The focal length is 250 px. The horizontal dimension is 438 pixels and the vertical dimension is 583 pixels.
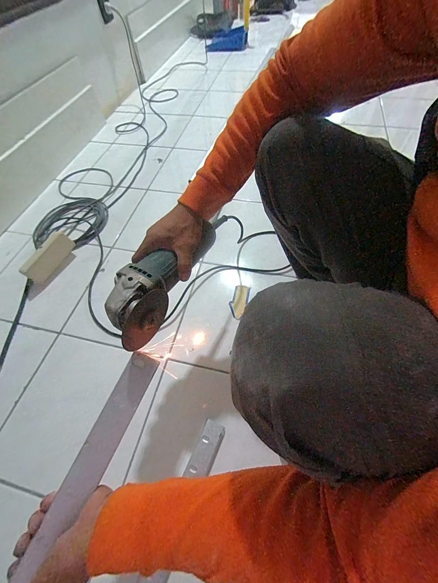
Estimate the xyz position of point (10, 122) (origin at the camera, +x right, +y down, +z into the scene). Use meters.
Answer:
(-0.689, -0.559, 0.810)

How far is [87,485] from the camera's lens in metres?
0.283

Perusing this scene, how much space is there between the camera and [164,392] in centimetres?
54.4

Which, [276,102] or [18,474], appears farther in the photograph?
[18,474]

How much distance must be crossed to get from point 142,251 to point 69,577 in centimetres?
37.0

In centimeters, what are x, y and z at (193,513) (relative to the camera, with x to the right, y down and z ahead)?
(-2.5, 21.8, 24.1)

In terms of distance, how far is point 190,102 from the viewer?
49.10 inches

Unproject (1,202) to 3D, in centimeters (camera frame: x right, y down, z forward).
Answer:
(-75.1, -30.7, 84.7)

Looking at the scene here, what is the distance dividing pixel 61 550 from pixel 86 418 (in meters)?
0.292

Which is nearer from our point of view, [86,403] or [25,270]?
[86,403]

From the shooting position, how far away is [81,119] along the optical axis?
1124 millimetres

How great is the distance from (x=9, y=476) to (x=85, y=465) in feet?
1.136

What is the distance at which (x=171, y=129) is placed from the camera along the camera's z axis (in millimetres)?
1128

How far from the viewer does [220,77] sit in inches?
55.13

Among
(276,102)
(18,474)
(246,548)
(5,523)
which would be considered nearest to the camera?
(246,548)

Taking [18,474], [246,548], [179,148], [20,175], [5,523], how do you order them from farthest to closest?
[179,148], [20,175], [18,474], [5,523], [246,548]

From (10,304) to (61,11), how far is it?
1018mm

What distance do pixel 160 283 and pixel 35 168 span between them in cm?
97.4

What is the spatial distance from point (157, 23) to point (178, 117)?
74.2 centimetres

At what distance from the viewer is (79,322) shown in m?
0.648

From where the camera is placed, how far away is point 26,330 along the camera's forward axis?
64.1 centimetres

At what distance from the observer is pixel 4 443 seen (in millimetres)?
502
